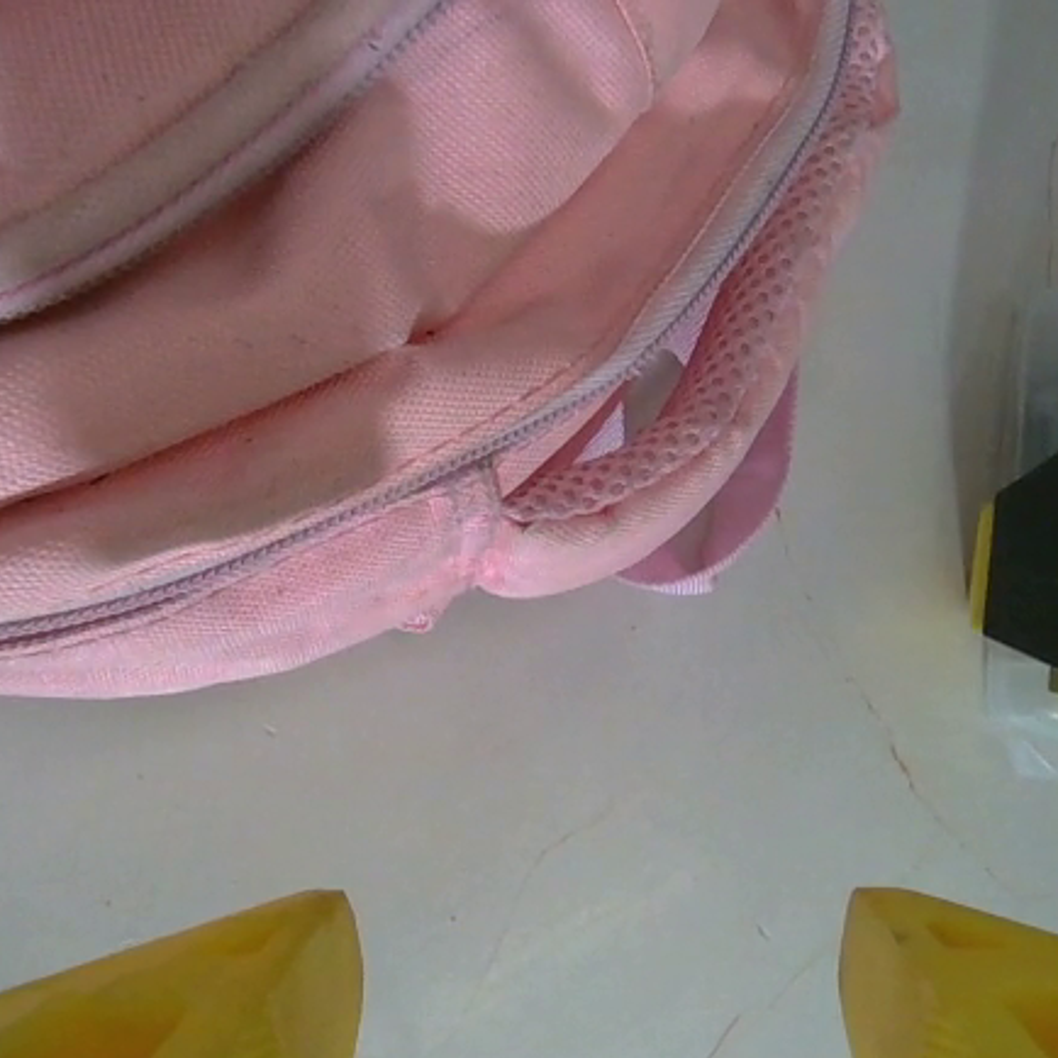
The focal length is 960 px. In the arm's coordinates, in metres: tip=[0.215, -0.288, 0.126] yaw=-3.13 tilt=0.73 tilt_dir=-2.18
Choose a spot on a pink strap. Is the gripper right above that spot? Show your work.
Pink strap: at (683, 571)
Going straight down, the gripper lands at: (345, 825)
Error right in the image ≈ 0.069 m
Error up in the image ≈ 0.052 m
Image right, in the arm's axes = (cos(yaw), sin(yaw)) = (cos(-3.13), sin(-3.13)) = (-1.000, -0.012)
Image up, in the arm's axes = (-sin(yaw), cos(yaw)) = (0.012, -1.000)
Move = error right × image right + error up × image up = 0.069 × (-1.000, -0.012) + 0.052 × (0.012, -1.000) = (-0.068, -0.053) m
New position = tip + move = (0.215, -0.288) + (-0.068, -0.053) = (0.147, -0.341) m
Length of the move = √((-0.068)² + (-0.053)²) = 0.086 m
Lined up (within 0.02 m)? 0.086 ≥ 0.02, so no
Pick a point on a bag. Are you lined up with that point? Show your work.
Bag: at (249, 330)
Going straight down, the gripper lands at: (345, 825)
Error right in the image ≈ -0.032 m
Error up in the image ≈ 0.064 m
Image right, in the arm's axes = (cos(yaw), sin(yaw)) = (cos(-3.13), sin(-3.13)) = (-1.000, -0.012)
Image up, in the arm's axes = (-sin(yaw), cos(yaw)) = (0.012, -1.000)
Move = error right × image right + error up × image up = -0.032 × (-1.000, -0.012) + 0.064 × (0.012, -1.000) = (0.033, -0.064) m
New position = tip + move = (0.215, -0.288) + (0.033, -0.064) = (0.248, -0.352) m
Length of the move = √(0.033² + (-0.064)²) = 0.072 m
Lined up (within 0.02 m)? 0.072 ≥ 0.02, so no
